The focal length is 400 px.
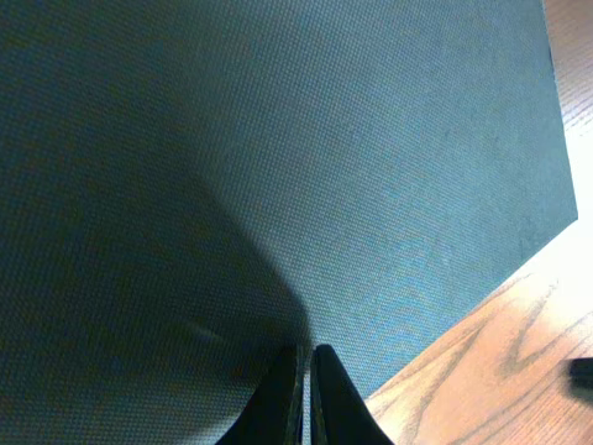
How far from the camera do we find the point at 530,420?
11.68 inches

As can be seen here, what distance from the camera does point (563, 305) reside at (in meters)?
0.295

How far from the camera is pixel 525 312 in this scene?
27.5 cm

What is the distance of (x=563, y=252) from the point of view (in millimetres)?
285

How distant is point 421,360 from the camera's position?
23.8 centimetres

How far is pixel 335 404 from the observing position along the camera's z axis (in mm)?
64

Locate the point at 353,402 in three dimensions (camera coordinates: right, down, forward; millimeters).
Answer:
(9, 29, 65)

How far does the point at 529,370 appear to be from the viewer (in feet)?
0.942

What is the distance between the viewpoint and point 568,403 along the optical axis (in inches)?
12.46

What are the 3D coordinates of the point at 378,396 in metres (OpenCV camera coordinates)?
(0.047, 0.099, 0.227)

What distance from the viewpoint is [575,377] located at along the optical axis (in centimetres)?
15.3

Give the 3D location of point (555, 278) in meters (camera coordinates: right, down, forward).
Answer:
(0.188, 0.041, 0.285)
